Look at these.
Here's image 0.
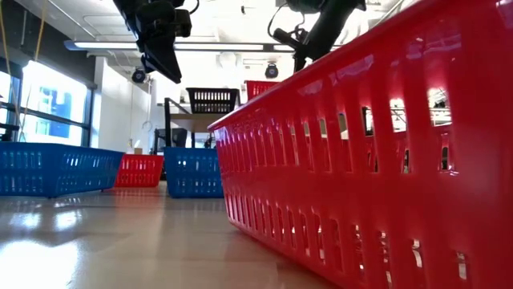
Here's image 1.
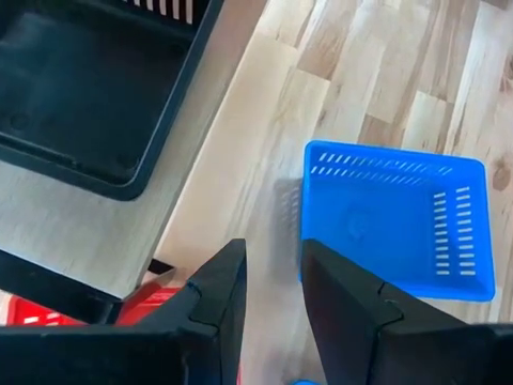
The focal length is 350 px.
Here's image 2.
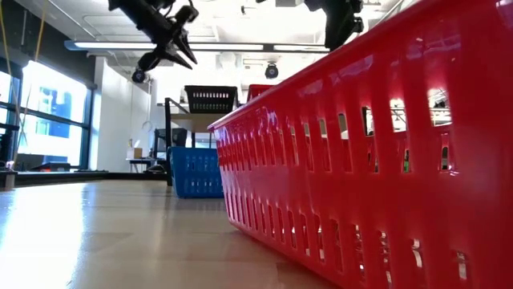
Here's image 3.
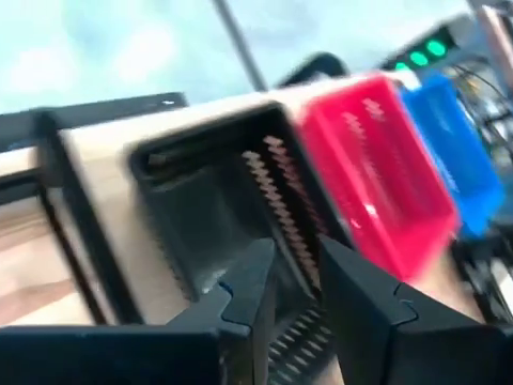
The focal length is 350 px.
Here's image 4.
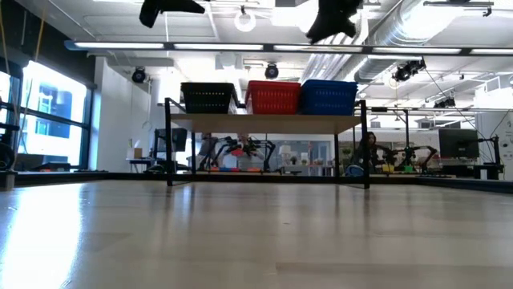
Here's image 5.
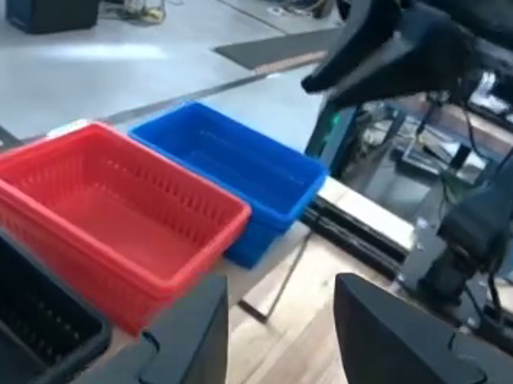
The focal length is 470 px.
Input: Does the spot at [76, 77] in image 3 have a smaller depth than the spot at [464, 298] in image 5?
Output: Nope.
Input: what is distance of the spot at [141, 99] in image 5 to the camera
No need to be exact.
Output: 275 cm.
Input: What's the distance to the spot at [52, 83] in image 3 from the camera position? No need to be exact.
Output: 113 cm.
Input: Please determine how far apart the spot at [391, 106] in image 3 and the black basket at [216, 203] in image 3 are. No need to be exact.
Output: 19 cm.
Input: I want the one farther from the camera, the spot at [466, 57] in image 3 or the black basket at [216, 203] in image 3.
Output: The spot at [466, 57] in image 3.
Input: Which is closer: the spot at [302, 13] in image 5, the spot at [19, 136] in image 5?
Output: The spot at [19, 136] in image 5.
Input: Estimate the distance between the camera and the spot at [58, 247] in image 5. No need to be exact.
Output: 29 cm.
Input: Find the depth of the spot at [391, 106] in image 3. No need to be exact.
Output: 32 cm.
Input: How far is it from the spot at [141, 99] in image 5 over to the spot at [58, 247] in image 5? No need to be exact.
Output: 258 cm.
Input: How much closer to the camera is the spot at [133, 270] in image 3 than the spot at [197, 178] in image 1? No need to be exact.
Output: 11 cm.
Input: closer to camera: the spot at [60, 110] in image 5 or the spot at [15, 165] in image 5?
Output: The spot at [15, 165] in image 5.
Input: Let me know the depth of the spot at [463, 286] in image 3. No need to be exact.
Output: 67 cm.
